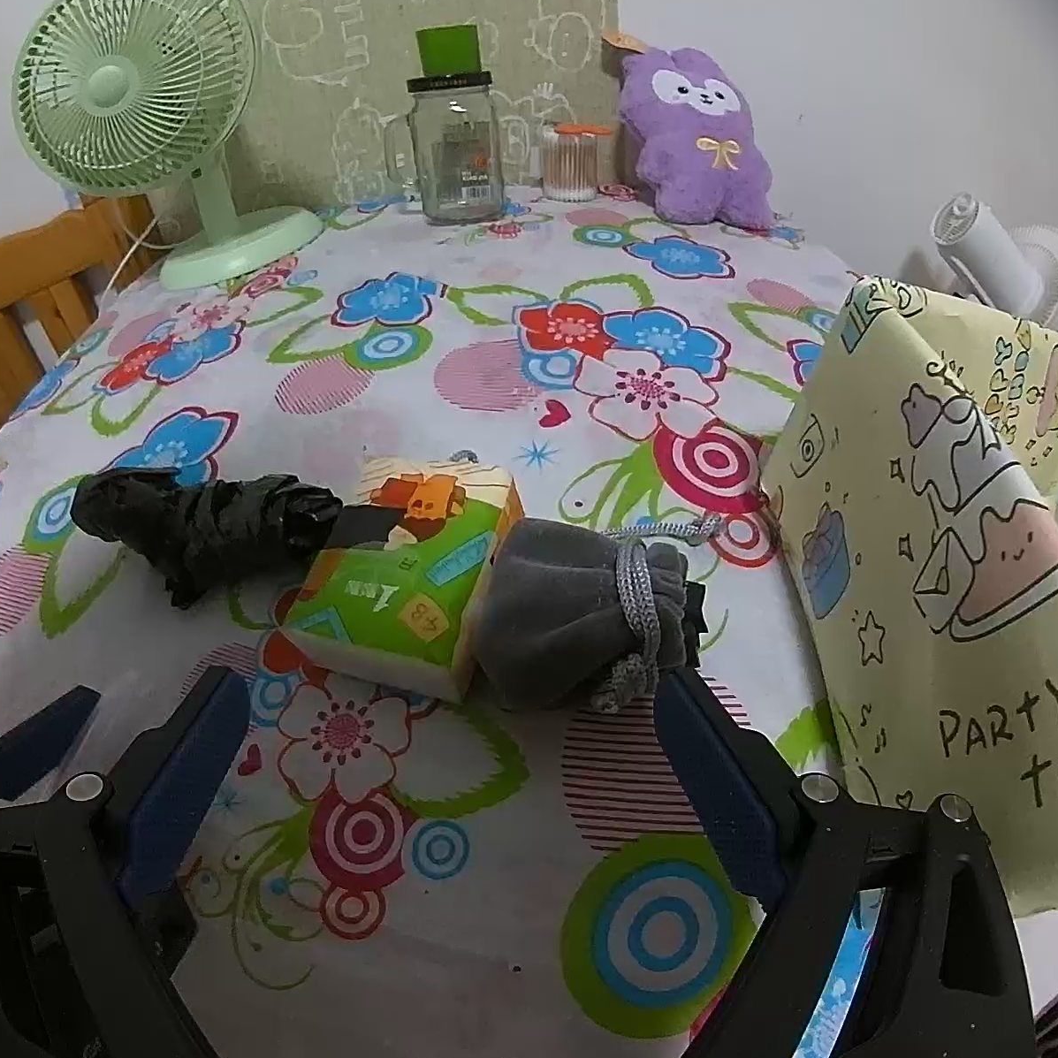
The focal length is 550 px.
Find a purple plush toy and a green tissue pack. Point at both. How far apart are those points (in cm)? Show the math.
Purple plush toy: pixel (698, 140), depth ≈ 35.6 cm
Green tissue pack: pixel (406, 578), depth ≈ 15.0 cm
Gap in the image plane ≈ 42.4 cm
Depth gap = 35.6 - 15.0 = 20.6 cm
Straight-line distance = √(gap in the image plane² + depth gap²) = √(42.4² + 20.6²) = 47.1 cm
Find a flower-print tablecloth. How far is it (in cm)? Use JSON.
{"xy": [454, 379], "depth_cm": 26.0}
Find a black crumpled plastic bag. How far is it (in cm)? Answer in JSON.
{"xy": [208, 525], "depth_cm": 17.5}
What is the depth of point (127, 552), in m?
0.209
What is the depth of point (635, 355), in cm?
25.8
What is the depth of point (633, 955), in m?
0.097
